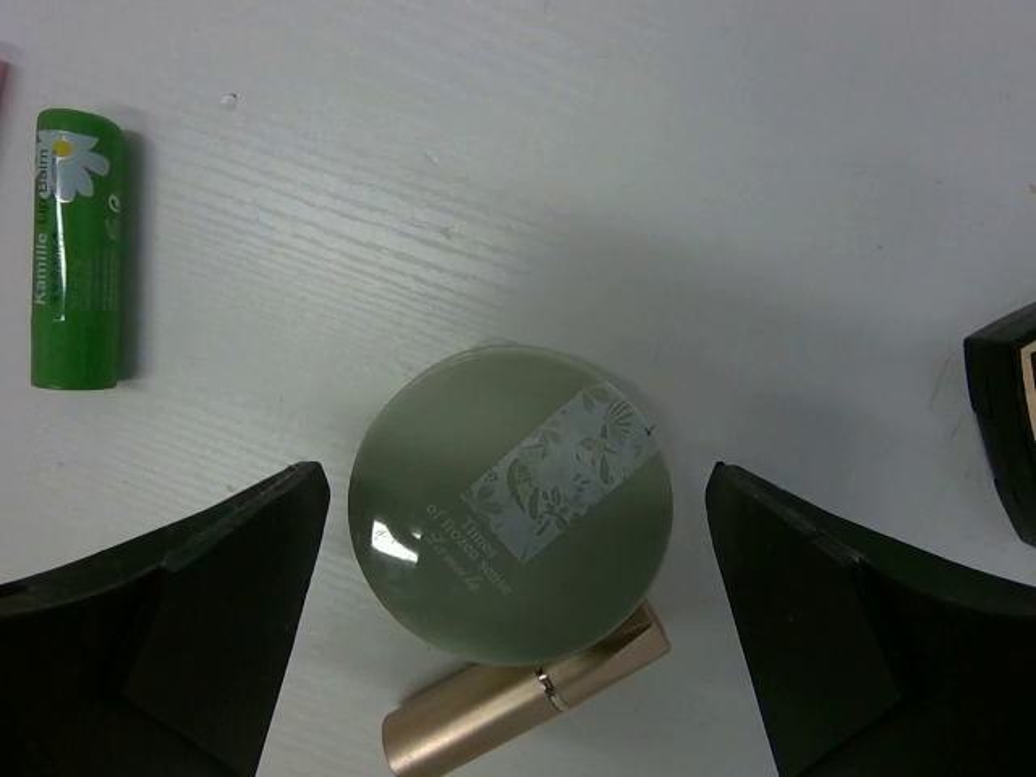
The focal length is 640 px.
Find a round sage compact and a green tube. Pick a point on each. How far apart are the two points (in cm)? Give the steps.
Round sage compact: at (515, 526), depth ~ 14.7 cm
Green tube: at (78, 243), depth ~ 15.3 cm
Offset in the image plane ~ 12.6 cm
Depth offset = 15.3 - 14.7 = 0.6 cm
Distance = sqrt(offset in the image plane**2 + depth offset**2) = sqrt(12.6**2 + 0.6**2) = 12.6 cm
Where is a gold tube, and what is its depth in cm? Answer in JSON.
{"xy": [526, 704], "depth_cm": 16.4}
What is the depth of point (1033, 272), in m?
0.17
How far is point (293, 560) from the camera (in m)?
0.13
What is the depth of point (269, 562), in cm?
11.6
